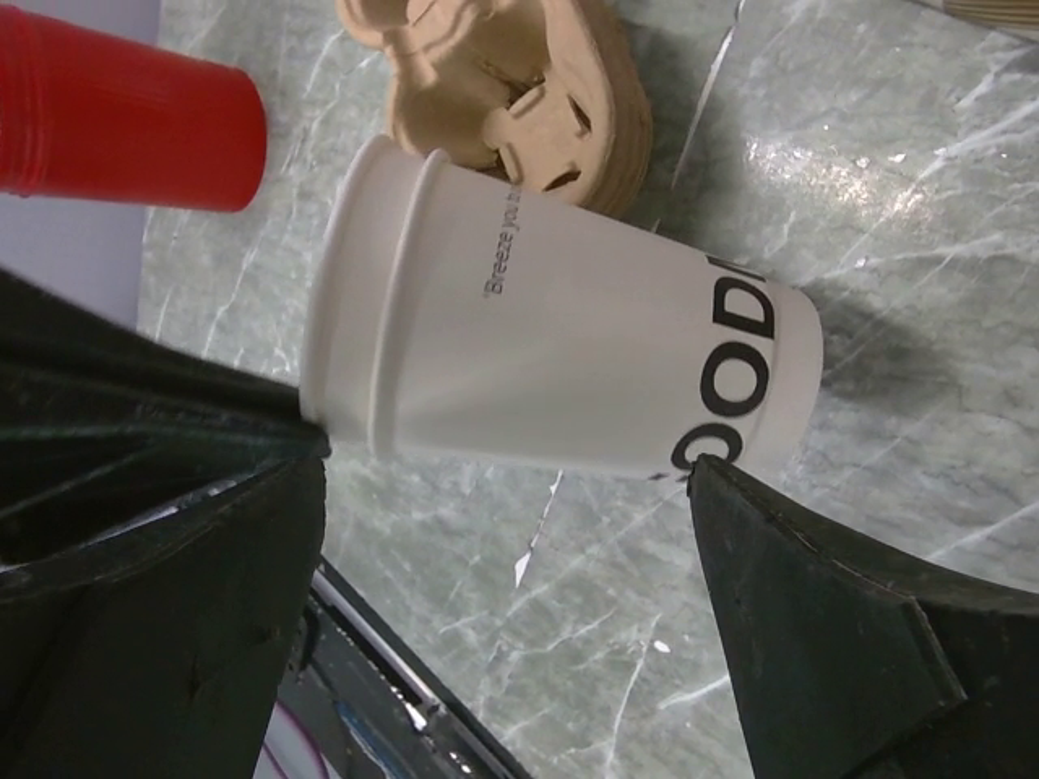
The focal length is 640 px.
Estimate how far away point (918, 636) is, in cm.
6.0
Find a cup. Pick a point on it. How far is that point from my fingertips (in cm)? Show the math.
Where the fingertips would meet: pixel (508, 465), depth: about 14.9 cm
Cup: pixel (492, 320), depth: about 14.8 cm
Ahead = object depth - fingertip depth = 14.8 - 14.9 = -0.1 cm
Right of the fingertips: about -0.4 cm
Down from the fingertips: about -3.4 cm
Total distance = sqrt(ahead^2 + right^2 + down^2) = sqrt((-0.1)^2 + (-0.4)^2 + (-3.4)^2) = 3.4 cm
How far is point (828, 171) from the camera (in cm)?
23.6
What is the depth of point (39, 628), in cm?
6.3
